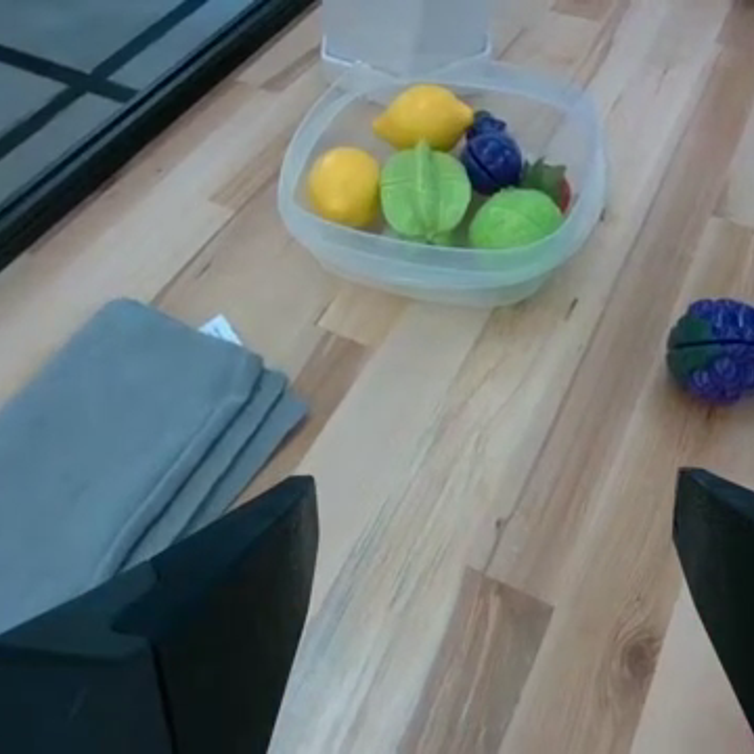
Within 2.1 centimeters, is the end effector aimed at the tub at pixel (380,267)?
no
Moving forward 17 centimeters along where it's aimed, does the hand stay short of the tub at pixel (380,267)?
yes
